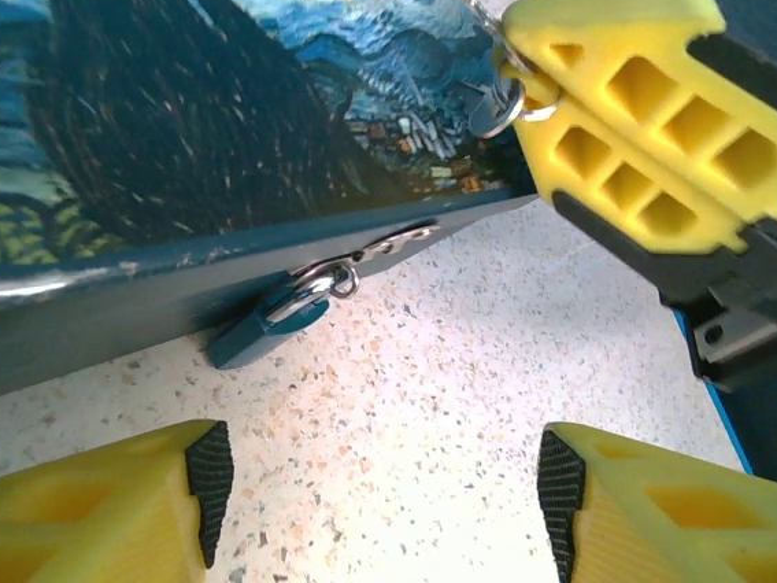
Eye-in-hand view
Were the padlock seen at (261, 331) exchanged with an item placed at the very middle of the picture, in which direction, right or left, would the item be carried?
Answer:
left
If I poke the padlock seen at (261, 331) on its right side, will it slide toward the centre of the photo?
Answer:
no
